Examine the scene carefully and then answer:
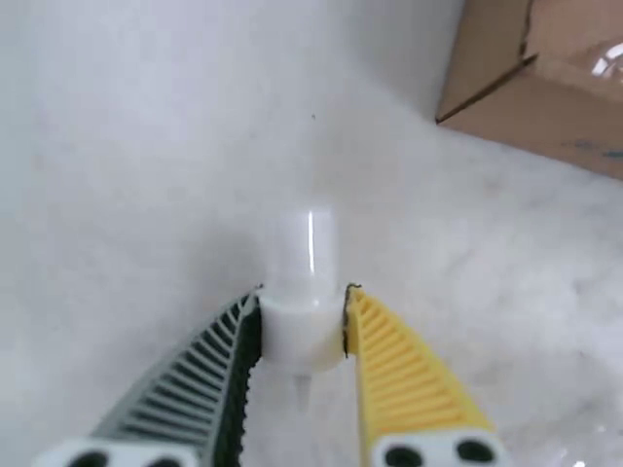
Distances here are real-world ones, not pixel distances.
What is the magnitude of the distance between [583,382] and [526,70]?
12.3cm

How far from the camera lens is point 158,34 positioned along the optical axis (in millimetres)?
152

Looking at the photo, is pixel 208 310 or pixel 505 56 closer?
pixel 505 56

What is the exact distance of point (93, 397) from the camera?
0.144 metres

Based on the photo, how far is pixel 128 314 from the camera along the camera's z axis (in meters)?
0.146

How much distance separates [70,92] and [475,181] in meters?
0.144

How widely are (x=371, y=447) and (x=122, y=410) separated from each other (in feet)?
0.150

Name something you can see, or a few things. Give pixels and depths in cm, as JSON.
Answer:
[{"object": "cardboard box", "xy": [546, 97], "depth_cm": 10.7}]

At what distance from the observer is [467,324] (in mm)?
158

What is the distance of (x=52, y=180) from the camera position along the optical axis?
0.146 metres

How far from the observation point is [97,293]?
0.146 m

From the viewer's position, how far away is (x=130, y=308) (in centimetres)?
14.7

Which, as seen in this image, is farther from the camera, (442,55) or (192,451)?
(442,55)

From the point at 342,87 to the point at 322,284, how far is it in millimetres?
75

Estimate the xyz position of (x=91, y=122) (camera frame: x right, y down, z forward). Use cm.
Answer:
(-7.4, -3.8, 14.8)

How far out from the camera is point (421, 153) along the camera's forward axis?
15.9cm

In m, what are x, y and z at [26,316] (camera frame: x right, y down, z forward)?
(-0.093, 0.027, 0.143)
